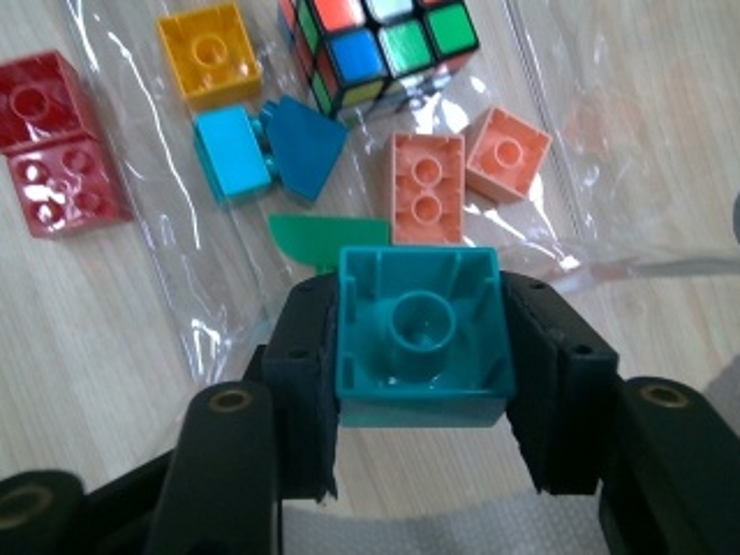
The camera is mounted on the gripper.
Depth order question: does the spot at pixel (160, 200) come after the spot at pixel (706, 149) going away from the camera?
Options: Yes | No
Answer:
No
Find the real distance, not the image one, between the spot at pixel (602, 398) and the spot at pixel (160, 200).
Options: 4.1 cm | 11.6 cm | 19.5 cm | 6.9 cm
Answer:
19.5 cm
Range to the spot at pixel (620, 489)?
Options: 4.1 cm | 6.8 cm
Answer:
6.8 cm
Compute the depth of the spot at pixel (590, 98) in camera coordinates.
Options: 25.3 cm | 55.5 cm
Answer:
25.3 cm
depth from camera for the spot at pixel (509, 188)
Options: 13.6 cm | 35.5 cm | 22.0 cm | 57.3 cm
Answer:
22.0 cm
